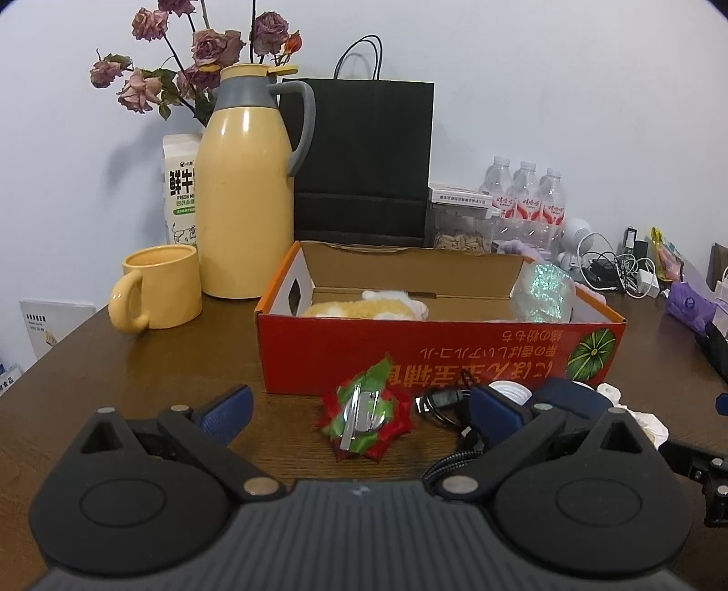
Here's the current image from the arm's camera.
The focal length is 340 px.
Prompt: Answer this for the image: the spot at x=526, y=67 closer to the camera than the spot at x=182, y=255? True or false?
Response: False.

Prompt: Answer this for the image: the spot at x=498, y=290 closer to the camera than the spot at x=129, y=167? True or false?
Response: True.

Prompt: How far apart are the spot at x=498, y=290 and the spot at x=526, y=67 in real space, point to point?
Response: 50.0 centimetres.

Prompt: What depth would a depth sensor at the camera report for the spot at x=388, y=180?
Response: 51.7 centimetres.

